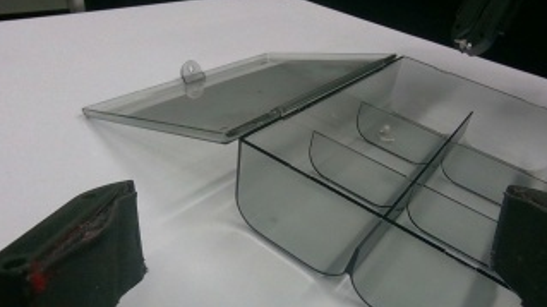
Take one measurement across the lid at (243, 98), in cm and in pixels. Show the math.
True span ≈ 15.0 cm
Opposite edges: (88, 115), (341, 88)
Apparent span = √((341 - 88)² + (115 - 88)²) = 254 px
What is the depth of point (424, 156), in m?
0.24
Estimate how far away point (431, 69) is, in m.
0.26
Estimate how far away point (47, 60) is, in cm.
27.9
